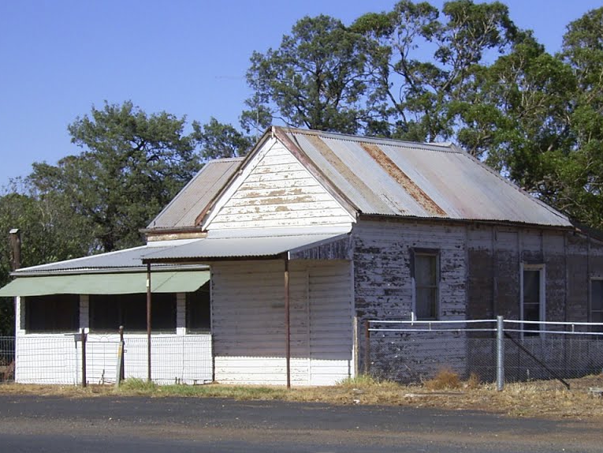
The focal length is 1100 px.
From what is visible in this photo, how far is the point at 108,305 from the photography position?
90.6 feet

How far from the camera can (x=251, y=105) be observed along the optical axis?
176 feet

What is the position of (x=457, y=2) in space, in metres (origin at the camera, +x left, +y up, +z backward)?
(-7.46, 10.68, -52.67)

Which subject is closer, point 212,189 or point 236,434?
point 236,434

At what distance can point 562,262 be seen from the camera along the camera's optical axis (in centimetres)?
2844

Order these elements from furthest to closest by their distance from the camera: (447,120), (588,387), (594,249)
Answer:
(447,120) → (594,249) → (588,387)

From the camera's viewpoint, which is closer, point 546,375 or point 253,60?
point 546,375

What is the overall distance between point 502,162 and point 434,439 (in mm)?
28642

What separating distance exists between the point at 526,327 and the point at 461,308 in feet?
8.99

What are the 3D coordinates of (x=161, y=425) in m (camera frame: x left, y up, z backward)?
(2.18, -3.12, -17.20)

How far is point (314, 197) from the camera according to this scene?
24.3 metres

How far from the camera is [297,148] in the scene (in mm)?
24695

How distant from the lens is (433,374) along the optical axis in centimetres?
2438

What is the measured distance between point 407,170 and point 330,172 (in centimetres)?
320

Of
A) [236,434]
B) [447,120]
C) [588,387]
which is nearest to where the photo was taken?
[236,434]

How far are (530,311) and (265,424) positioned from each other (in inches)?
487

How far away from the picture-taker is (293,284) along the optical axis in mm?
23942

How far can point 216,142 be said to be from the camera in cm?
5327

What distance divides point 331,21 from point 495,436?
39.3m

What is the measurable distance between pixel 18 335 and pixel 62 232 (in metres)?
15.4

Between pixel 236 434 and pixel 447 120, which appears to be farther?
pixel 447 120

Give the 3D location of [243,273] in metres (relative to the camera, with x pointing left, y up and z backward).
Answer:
(1.31, -1.05, -24.73)

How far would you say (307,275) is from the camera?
23.8 m
